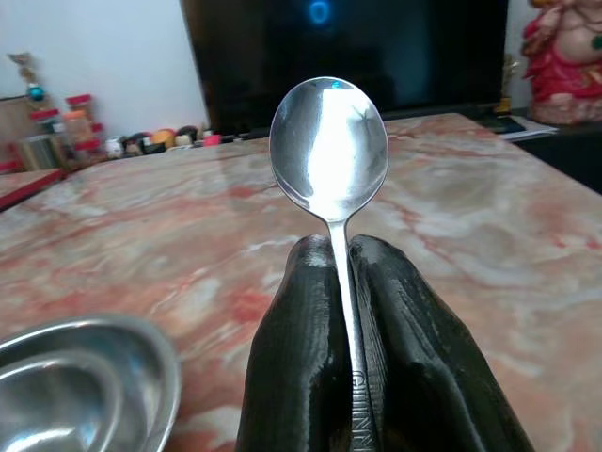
Query: Between the steel spoon at (329,151) and the surface at (368,340), which is nearer the lens?
Result: The surface at (368,340)
Query: Looking at this photo, what's the depth of the surface at (324,116)?
Result: 12.3cm
Query: Roughly how far is the surface at (281,181) from the steel spoon at (329,151) in the actual scene?
Result: 1.8cm
Query: how far between the surface at (572,30) and the surface at (104,330)
Result: 151.3cm
Query: At what distance from the camera does the surface at (94,426) appear?
Result: 19.0cm
Query: Depth of the surface at (104,330) from the viewer?
Result: 22.8cm
Query: Checking: how far is the surface at (324,116) from the surface at (241,329)?
Result: 19.6cm
